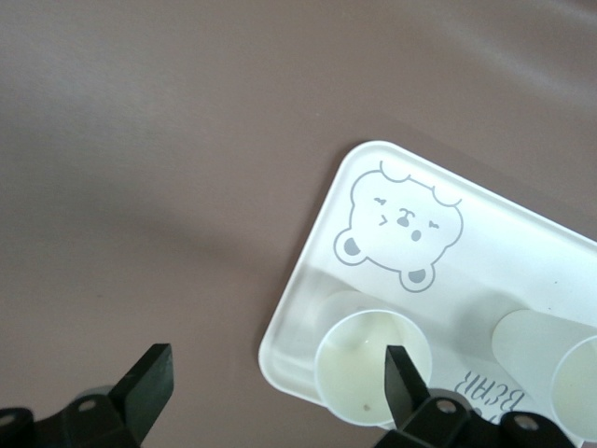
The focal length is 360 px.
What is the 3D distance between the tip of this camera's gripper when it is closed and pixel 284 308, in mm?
134

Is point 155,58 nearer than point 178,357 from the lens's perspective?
Yes

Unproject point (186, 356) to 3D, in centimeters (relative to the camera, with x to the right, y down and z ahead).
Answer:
(-9.7, 10.7, 30.1)

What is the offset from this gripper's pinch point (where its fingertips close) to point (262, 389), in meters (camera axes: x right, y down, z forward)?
(-0.023, 0.077, 0.145)

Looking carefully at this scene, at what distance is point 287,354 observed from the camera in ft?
0.996

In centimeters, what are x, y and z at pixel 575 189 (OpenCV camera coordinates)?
(24.1, -3.4, 31.6)

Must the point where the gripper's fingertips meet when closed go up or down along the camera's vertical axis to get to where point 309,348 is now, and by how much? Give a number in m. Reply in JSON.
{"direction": "down", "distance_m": 0.040}

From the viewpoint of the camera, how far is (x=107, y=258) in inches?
11.36

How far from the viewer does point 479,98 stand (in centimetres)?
30.1

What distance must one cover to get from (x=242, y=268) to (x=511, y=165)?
0.245m

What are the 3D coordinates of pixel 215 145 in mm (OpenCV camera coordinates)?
(-69, -66, 287)

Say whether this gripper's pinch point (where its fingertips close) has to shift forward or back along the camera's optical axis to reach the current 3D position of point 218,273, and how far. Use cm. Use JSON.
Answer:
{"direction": "forward", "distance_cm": 13.3}

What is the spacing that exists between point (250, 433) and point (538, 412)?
10.48 inches

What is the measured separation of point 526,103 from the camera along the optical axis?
30.5cm

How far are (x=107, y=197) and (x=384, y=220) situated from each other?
22.4 centimetres

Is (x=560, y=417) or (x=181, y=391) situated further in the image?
(x=181, y=391)

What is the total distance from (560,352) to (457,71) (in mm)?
226

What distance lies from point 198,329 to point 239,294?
0.149ft

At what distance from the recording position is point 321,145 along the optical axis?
0.965ft

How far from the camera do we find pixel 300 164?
0.965ft

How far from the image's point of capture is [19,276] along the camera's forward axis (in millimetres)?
284

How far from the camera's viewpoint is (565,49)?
0.303 meters

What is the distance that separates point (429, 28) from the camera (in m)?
0.292

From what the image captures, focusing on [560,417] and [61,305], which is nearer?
[560,417]

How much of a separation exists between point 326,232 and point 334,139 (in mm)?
76
